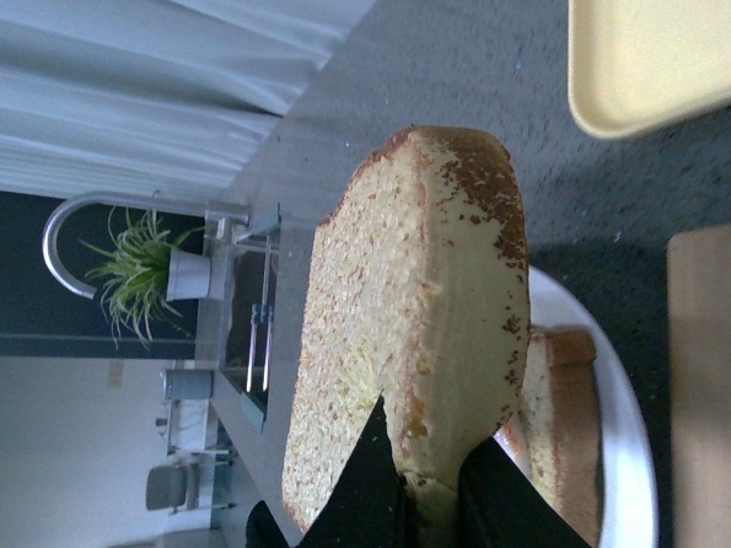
1. Estimate the camera's range to the spot at pixel column 253, row 226.
A. 70.6 cm B. 148.8 cm C. 102.5 cm
C. 102.5 cm
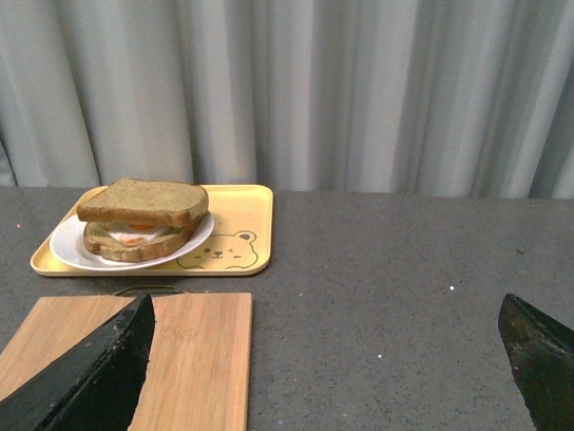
2. Estimate the camera's range to the spot at pixel column 80, row 401.
A. 7.0 cm B. 2.8 cm C. 4.4 cm
A. 7.0 cm
